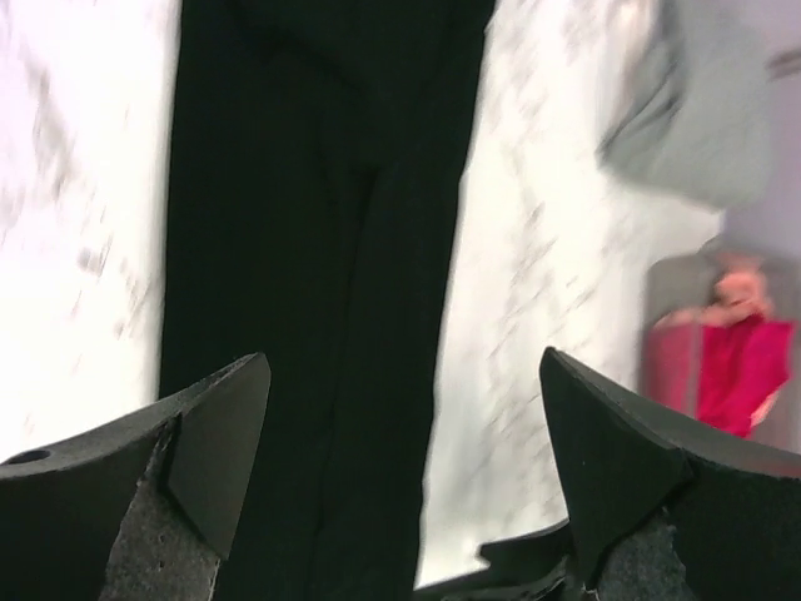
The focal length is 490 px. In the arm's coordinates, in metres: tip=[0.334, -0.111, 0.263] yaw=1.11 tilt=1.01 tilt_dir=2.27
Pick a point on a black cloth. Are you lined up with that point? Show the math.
Black cloth: at (323, 115)
Spot straight below the gripper: (227, 331)
Error right in the picture ≈ 0.073 m
Error up in the picture ≈ 0.172 m
Picture right, in the arm's axes = (cos(yaw), sin(yaw)) = (cos(1.11), sin(1.11)) = (0.445, 0.896)
Picture up, in the arm's axes = (-sin(yaw), cos(yaw)) = (-0.896, 0.445)
Move = error right · picture right + error up · picture up = 0.073 · (0.445, 0.896) + 0.172 · (-0.896, 0.445) = (-0.122, 0.142) m
New position = tip + move = (0.334, -0.111) + (-0.122, 0.142) = (0.212, 0.031) m
Distance to move = √((-0.122)² + 0.142²) = 0.187 m
Lined up (within 0.02 m)? 0.187 ≥ 0.02, so no
